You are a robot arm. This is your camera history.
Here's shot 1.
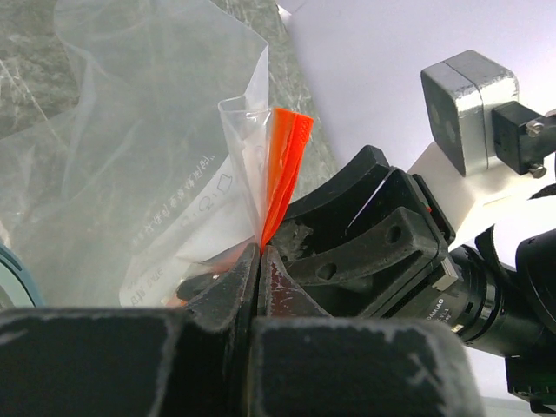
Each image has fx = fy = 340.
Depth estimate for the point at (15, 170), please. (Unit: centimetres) From where the picture was taken, the point at (15, 170) is about 32.6 cm away.
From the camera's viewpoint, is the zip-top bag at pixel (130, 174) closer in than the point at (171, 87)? yes
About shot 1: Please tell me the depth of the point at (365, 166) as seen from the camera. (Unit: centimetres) The point at (365, 166) appears at a camera distance of 18.2 cm.
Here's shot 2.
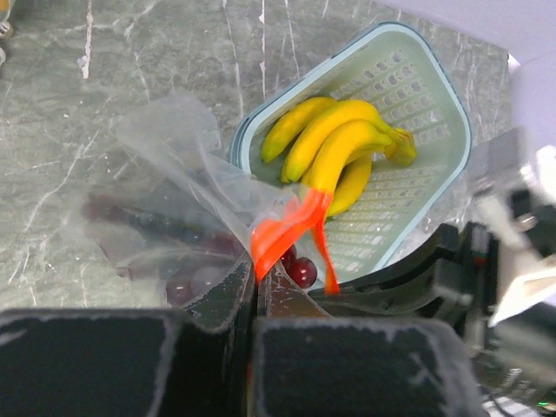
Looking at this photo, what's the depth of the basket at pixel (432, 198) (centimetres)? Seen from the camera, the basket at pixel (432, 198) lies at a depth of 38.6 cm.
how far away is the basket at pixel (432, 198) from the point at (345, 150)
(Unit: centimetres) A straight line from the point at (345, 150) to the basket at pixel (432, 198) would be 11.4 cm long.
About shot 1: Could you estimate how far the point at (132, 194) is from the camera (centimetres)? Relative to the camera, the point at (132, 194) sits at a depth of 40.5 cm.
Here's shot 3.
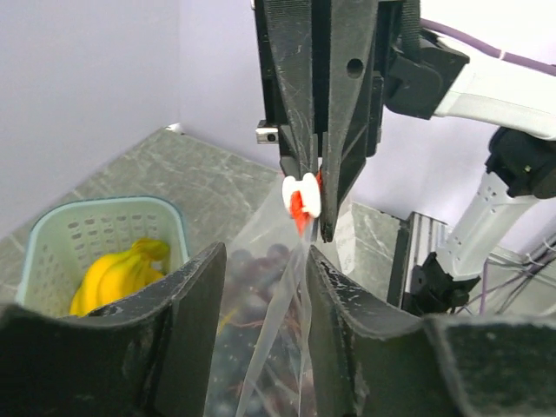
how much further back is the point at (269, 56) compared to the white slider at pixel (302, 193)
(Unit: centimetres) The range offset of the point at (269, 56) beyond the white slider at pixel (302, 193) is 3.0 cm.
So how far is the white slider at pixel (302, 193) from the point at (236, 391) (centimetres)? Between the white slider at pixel (302, 193) and the point at (236, 391), the distance is 45.4 cm.
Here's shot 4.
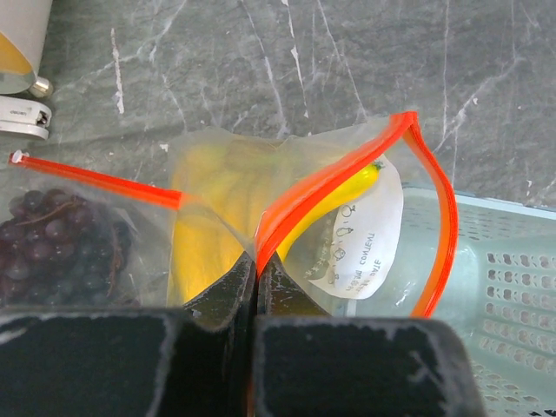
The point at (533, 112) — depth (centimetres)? In this image, the depth of the point at (533, 112) is roughly 51.2 cm.
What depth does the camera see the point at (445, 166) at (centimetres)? The point at (445, 166) is at a depth of 47.7 cm.
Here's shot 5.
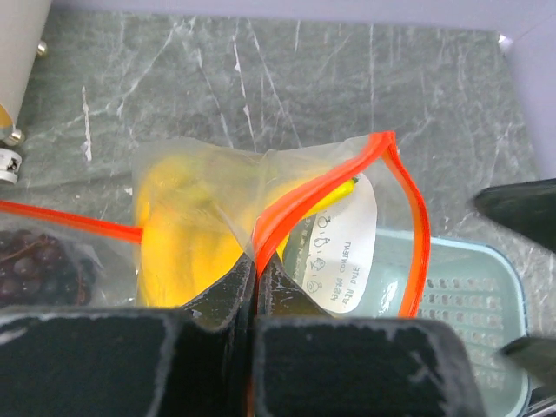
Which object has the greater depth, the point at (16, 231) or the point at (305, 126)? Seen from the camera, of the point at (16, 231) and the point at (305, 126) the further one is the point at (305, 126).
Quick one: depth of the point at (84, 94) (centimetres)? The point at (84, 94) is at a depth of 45.5 cm.
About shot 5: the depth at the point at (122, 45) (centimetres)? The point at (122, 45) is at a depth of 48.4 cm.
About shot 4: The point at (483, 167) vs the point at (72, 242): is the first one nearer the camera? no
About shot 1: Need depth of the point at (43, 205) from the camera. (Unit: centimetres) Measured from the camera, the point at (43, 205) is 33.6 cm away.
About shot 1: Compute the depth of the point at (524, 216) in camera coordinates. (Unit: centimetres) Relative to the camera, the point at (524, 216) sits at a depth of 60.8 cm.
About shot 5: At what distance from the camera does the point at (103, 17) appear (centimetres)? The point at (103, 17) has a depth from the camera of 48.3 cm.
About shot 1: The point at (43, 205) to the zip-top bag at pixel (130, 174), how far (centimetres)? The distance separating the point at (43, 205) and the zip-top bag at pixel (130, 174) is roughly 10.1 cm.
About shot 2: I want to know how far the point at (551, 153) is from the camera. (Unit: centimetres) The z-distance from the camera to the point at (551, 153) is 12.6 cm.
